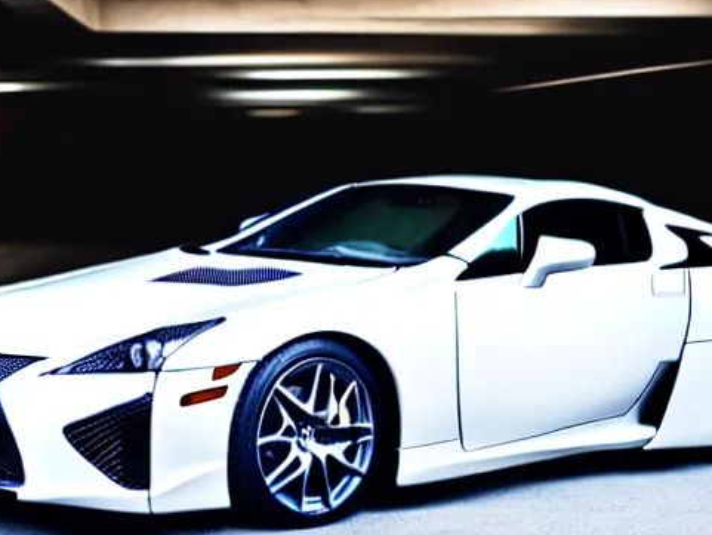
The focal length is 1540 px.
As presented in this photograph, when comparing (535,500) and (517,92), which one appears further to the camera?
(517,92)

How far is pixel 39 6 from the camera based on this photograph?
12.0 meters

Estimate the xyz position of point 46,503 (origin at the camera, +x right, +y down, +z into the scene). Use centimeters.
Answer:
(-117, 89, 582)

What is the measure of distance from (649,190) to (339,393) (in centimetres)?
2479

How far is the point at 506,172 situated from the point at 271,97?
9645 mm

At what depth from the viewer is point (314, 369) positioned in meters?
5.94

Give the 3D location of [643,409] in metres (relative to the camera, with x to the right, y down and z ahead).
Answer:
(1.28, 0.63, 7.02)

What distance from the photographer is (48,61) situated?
17.9 m

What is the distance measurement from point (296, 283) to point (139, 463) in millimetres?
1070

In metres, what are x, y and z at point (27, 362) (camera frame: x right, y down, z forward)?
(-1.22, 0.35, 5.65)

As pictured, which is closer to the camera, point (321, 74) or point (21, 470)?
point (21, 470)

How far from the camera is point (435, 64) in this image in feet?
66.9

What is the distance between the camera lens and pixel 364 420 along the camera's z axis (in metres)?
6.08

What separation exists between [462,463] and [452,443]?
0.10m

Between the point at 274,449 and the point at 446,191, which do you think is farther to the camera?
the point at 446,191

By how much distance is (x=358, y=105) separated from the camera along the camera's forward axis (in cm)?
3003

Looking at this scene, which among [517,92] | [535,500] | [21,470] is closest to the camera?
[21,470]

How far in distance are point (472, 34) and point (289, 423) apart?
1133 cm

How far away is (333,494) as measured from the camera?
6.04m

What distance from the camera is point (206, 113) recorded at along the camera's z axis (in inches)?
1204

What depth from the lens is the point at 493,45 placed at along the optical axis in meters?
18.2

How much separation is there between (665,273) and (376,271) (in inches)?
58.9

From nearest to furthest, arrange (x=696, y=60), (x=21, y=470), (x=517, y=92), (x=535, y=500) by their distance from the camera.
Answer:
(x=21, y=470), (x=535, y=500), (x=696, y=60), (x=517, y=92)
